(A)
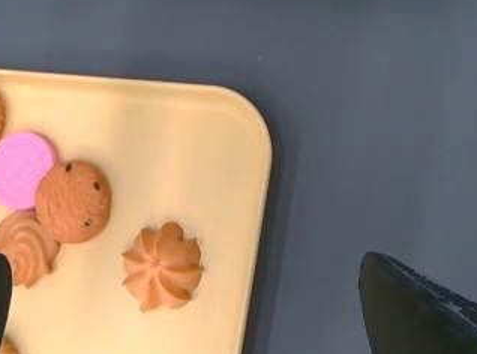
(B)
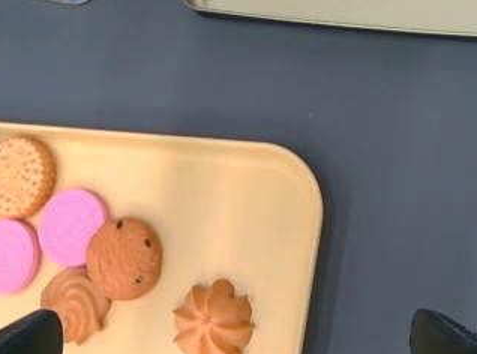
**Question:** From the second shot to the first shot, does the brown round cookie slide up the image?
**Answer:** Yes

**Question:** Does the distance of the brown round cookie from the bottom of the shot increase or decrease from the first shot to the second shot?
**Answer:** Decrease

